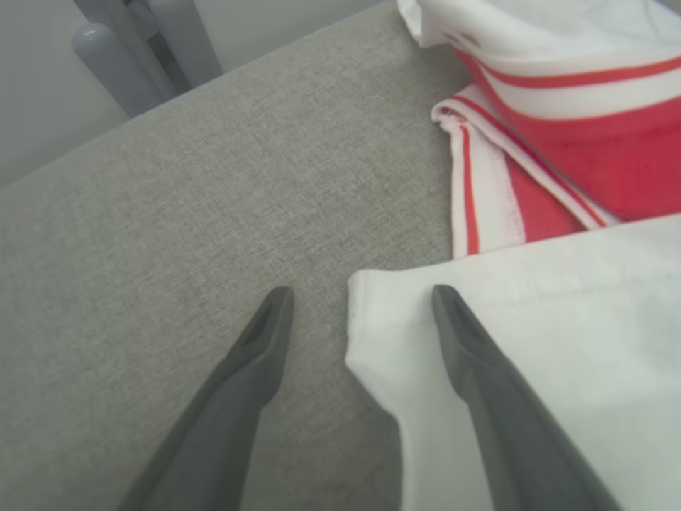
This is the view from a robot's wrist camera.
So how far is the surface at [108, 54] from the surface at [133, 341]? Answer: 13.8 in
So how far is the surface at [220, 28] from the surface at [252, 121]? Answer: 12.9 in
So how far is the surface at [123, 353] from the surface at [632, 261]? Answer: 5.9 in
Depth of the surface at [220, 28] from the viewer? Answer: 15.1 in
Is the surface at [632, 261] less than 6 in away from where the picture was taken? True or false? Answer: True
